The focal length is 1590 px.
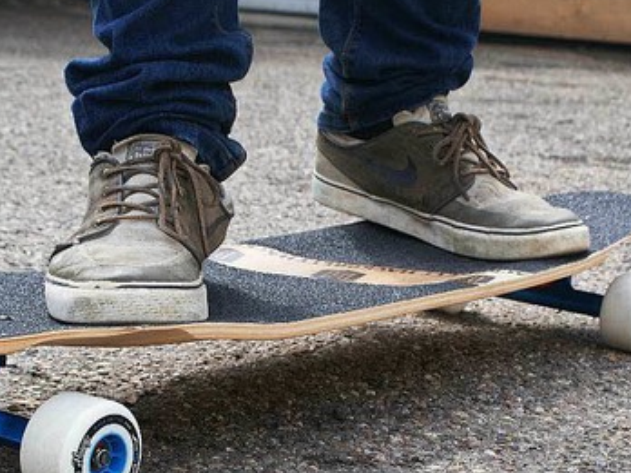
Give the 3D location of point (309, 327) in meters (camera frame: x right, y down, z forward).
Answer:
(-0.01, 0.08, 1.42)

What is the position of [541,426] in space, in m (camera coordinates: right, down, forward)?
(0.22, 0.18, 1.52)

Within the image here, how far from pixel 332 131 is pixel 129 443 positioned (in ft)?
2.26

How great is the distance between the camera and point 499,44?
22.6 ft

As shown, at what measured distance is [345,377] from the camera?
65.0 inches

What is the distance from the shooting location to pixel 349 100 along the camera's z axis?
181 centimetres

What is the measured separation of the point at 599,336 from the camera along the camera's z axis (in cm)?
188

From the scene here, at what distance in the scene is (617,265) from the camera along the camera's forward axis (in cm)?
238

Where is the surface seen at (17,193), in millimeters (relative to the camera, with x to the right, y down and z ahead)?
(-529, -77, 2822)

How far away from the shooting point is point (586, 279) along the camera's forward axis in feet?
7.30

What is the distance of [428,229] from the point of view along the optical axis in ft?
5.85

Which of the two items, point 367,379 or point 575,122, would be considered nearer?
point 367,379

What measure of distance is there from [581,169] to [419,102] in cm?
168

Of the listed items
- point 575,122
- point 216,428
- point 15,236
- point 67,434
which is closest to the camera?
point 67,434

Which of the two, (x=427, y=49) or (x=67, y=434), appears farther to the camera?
(x=427, y=49)

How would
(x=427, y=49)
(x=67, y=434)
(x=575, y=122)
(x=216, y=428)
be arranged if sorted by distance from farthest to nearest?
(x=575, y=122) > (x=427, y=49) > (x=216, y=428) > (x=67, y=434)

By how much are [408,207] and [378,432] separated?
383 mm

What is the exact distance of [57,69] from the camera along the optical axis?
5043mm

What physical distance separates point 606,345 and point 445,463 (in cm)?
50

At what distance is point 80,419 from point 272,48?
202 inches

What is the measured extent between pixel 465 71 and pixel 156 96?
492 millimetres

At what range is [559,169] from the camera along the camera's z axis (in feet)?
11.1
